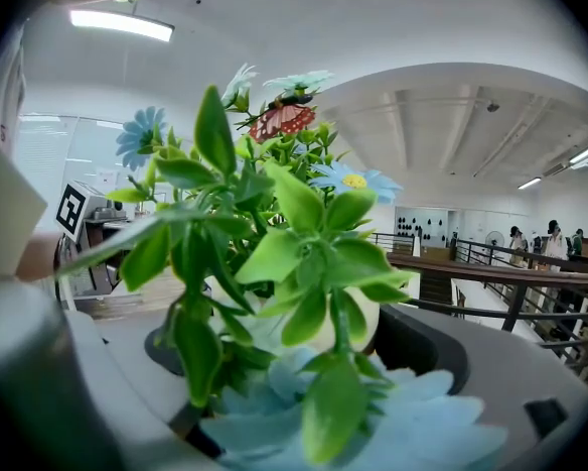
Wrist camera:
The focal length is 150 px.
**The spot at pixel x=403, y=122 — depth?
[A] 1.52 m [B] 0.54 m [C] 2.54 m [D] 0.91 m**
[C] 2.54 m

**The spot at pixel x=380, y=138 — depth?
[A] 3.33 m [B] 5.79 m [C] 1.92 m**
[A] 3.33 m

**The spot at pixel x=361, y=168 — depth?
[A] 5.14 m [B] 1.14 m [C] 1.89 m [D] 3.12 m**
[A] 5.14 m

